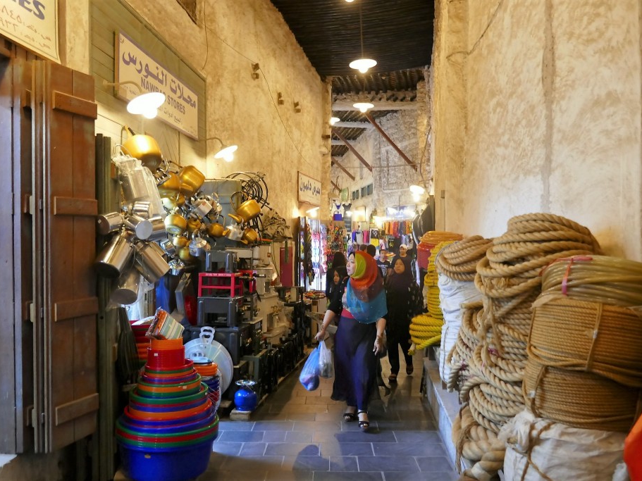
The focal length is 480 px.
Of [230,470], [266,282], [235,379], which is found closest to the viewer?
[230,470]

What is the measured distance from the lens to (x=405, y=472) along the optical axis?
11.5ft

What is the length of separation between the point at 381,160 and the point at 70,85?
50.1ft

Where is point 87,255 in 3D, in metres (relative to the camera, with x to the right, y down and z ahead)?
(-1.40, 0.09, 2.86)

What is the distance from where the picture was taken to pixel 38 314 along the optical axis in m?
2.63

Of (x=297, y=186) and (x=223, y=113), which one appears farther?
(x=297, y=186)

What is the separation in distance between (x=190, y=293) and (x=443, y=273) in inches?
114

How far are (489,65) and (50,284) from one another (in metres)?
4.04

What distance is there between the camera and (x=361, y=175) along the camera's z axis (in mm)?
21629

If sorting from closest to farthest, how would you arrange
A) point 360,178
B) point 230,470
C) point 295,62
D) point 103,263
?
1. point 103,263
2. point 230,470
3. point 295,62
4. point 360,178

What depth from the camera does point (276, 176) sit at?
8.53 m

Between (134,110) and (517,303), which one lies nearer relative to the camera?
(517,303)

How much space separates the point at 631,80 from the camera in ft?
6.56

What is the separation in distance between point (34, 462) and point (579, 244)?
10.2 ft

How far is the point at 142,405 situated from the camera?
3109 mm

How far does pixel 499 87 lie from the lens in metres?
4.05

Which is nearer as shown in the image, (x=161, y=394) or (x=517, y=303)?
(x=517, y=303)

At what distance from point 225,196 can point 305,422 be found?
8.39 feet

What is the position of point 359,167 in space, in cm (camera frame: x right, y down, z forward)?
(174, -332, 2174)

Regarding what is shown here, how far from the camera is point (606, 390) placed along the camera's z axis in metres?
1.63

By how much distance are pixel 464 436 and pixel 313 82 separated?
10.0 m

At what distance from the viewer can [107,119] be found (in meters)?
3.69

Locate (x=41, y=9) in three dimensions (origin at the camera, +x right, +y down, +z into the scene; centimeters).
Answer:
(-171, -141, 292)
